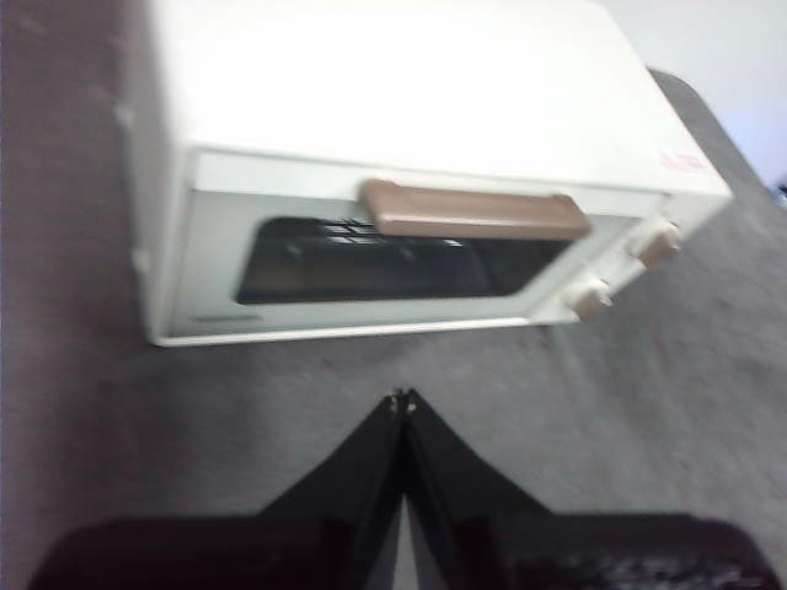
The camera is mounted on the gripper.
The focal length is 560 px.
Question: How far in the gripper's pointing direction does the beige bar handle near (400, 209) lie beyond the fingertips? No need to be exact. Don't use digits.
Answer: Fifteen centimetres

Question: To center the beige bar handle near (400, 209) on the gripper's axis, what sideways and vertical motion is required? No need to be exact. Don't use digits.
Answer: Zero centimetres to the left; two centimetres up

